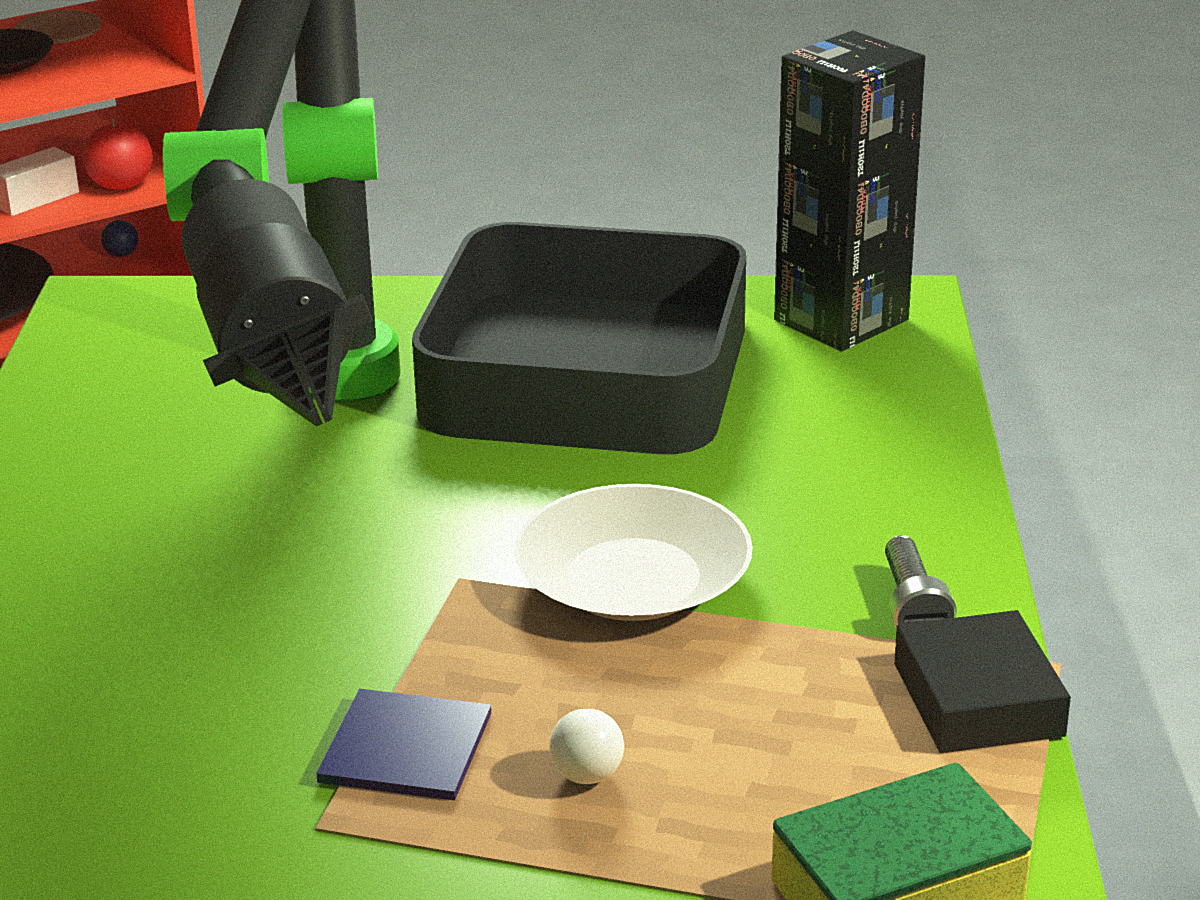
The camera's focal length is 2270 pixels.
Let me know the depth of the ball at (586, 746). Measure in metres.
1.22 metres
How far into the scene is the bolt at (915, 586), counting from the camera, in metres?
1.33 metres
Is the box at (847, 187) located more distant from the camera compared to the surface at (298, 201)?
Nope
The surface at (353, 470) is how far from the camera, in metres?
1.53 metres
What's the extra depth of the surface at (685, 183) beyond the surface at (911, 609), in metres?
2.11 metres
